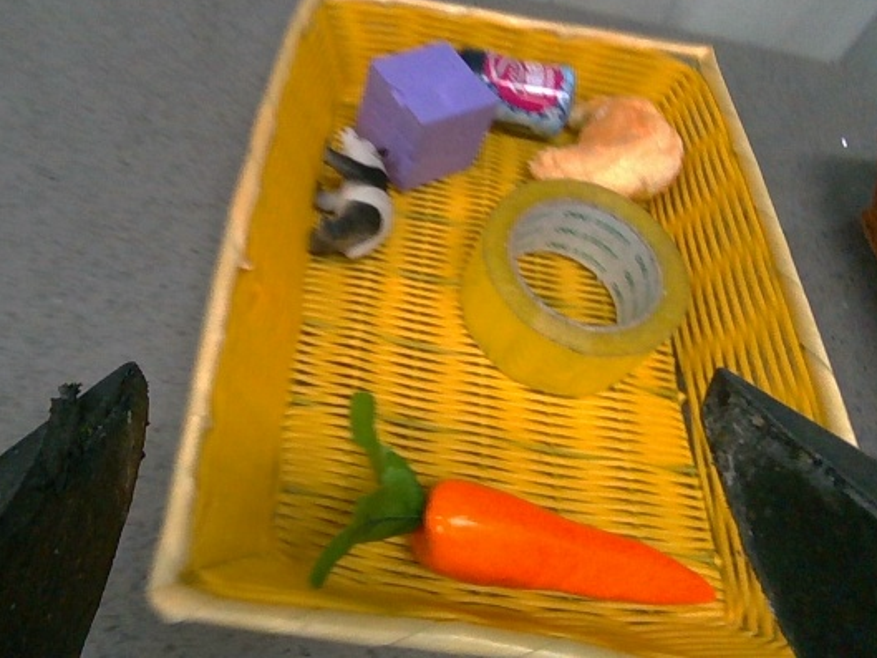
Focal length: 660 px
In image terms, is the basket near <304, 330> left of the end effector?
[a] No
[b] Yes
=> [b] Yes
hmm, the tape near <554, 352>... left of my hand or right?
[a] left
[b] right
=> [b] right
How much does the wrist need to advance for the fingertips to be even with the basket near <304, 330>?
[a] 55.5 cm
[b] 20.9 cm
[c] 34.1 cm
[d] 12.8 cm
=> [b] 20.9 cm
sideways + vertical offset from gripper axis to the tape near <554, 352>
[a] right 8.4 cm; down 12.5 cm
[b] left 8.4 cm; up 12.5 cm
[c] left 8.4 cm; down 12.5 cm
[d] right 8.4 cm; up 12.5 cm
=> [a] right 8.4 cm; down 12.5 cm
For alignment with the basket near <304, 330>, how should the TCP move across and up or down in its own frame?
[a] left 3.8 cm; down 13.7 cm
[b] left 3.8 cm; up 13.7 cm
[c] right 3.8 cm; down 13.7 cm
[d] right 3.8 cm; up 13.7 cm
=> [a] left 3.8 cm; down 13.7 cm
